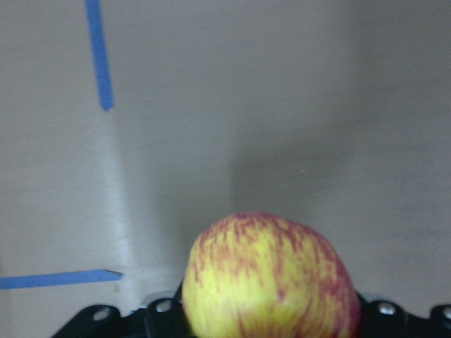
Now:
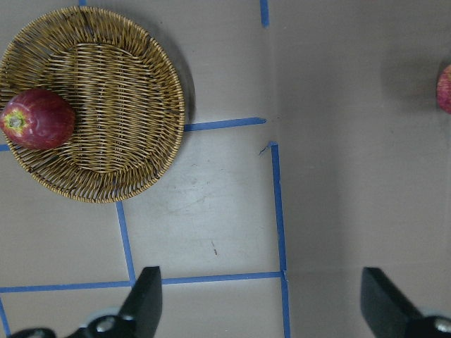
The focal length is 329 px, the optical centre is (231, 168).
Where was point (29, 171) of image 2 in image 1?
out of view
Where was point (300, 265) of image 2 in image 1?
out of view
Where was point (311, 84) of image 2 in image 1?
hidden
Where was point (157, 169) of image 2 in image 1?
out of view
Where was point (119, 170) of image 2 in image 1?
out of view
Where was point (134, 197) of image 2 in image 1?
out of view
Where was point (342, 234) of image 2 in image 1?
out of view
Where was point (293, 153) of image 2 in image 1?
out of view
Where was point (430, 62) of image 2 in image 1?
out of view
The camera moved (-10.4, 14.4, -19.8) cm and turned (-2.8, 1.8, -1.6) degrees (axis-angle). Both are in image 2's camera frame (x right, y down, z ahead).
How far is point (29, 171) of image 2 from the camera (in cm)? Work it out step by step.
In image 1: out of view, so can't triangulate
Depth by eye ≈ 43.6 cm
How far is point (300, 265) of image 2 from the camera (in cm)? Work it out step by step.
In image 1: out of view, so can't triangulate
Depth by eye ≈ 48.9 cm
